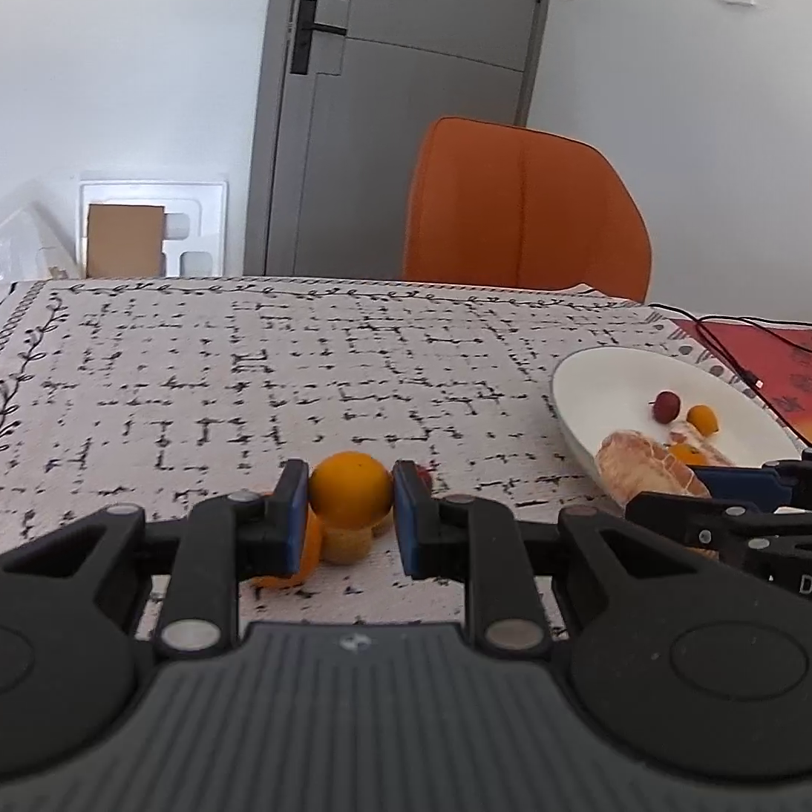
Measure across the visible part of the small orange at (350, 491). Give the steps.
True size ≈ 2.1 cm
Opposite edges: (350, 451), (350, 530)
Size in the image = 530 − 451 = 79 px
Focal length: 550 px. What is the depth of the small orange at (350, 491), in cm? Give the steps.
Depth = focal length × true size / size in the image = 550 × 2.1 / 79 = 14.6 cm
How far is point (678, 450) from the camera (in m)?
0.294
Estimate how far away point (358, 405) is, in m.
0.354
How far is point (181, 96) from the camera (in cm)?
146.6
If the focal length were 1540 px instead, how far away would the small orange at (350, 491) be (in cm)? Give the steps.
Depth = focal length × true size / size in the image = 1540 × 2.1 / 79 = 40.9 cm
